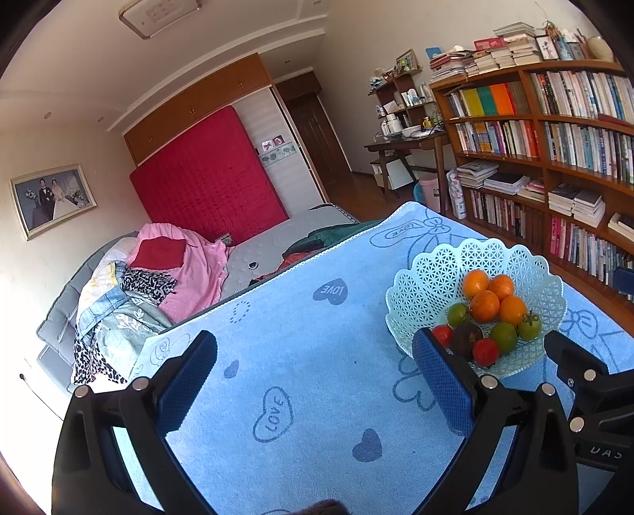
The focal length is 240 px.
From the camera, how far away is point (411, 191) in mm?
2755

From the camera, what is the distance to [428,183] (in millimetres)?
2018

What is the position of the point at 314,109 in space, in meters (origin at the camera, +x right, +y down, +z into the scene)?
(0.004, -3.490, 4.801)

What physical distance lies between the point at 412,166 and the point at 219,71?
2.977 meters

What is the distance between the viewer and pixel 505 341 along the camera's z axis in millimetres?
178

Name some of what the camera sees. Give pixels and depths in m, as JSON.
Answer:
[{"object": "basket", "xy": [428, 277], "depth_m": 0.308}, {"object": "fruits", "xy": [486, 306], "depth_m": 0.219}]

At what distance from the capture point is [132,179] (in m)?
2.656

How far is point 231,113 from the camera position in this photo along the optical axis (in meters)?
2.536

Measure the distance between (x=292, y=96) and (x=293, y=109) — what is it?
50.9cm

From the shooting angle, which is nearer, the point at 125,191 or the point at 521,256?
the point at 521,256

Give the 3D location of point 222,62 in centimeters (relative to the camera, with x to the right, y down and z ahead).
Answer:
(-129.9, -280.6, 239.6)

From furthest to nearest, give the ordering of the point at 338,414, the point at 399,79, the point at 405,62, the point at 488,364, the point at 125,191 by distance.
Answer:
the point at 125,191 > the point at 399,79 > the point at 405,62 > the point at 338,414 > the point at 488,364

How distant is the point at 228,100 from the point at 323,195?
2.006 meters

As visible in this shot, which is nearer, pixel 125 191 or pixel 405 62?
pixel 405 62

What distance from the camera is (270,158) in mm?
3195

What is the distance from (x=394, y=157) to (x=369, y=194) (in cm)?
83.0

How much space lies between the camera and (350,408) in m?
0.235

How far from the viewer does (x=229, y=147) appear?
2704mm
